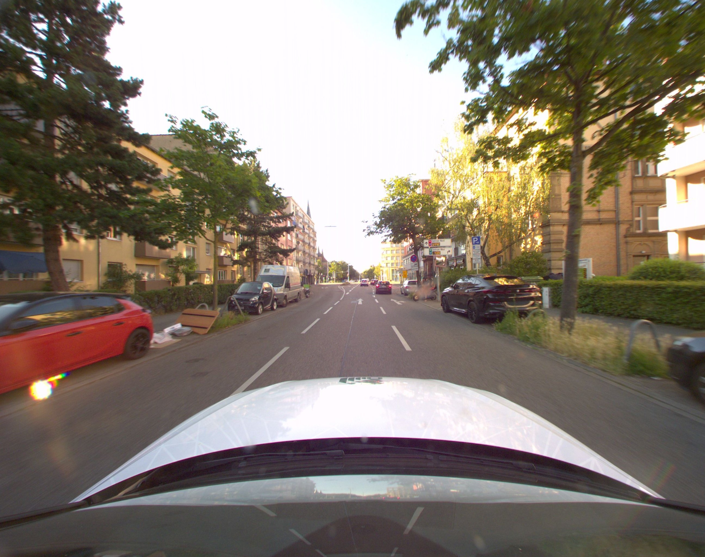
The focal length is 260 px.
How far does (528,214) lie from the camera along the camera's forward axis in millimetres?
18002

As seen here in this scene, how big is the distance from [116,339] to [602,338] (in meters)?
9.53

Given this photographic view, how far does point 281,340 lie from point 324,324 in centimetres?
230

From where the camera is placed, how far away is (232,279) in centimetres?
3422

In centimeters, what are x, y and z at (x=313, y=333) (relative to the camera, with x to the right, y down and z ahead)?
(-126, 159, 750)

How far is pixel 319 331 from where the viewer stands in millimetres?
7809

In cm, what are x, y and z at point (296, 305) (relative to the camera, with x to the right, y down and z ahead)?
(-406, 186, 1744)

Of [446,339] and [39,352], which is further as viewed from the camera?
[446,339]

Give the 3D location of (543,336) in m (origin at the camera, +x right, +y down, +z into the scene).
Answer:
(4.14, 1.31, 5.89)

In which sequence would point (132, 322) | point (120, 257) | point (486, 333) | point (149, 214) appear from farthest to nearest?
point (120, 257), point (149, 214), point (486, 333), point (132, 322)

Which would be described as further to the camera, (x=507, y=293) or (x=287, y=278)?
(x=287, y=278)

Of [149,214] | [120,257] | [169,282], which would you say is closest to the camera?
[149,214]

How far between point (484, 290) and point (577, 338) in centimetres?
351

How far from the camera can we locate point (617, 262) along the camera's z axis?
60.1 feet

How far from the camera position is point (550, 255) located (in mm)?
18569

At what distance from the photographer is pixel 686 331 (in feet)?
11.1

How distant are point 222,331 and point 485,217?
22.1 metres

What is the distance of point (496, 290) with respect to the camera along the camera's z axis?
26.8 feet

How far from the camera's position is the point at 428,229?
64.8 feet

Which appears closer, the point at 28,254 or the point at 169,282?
the point at 28,254

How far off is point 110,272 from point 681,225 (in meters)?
31.1

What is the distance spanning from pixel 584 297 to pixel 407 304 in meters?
7.87

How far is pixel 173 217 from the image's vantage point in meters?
8.75
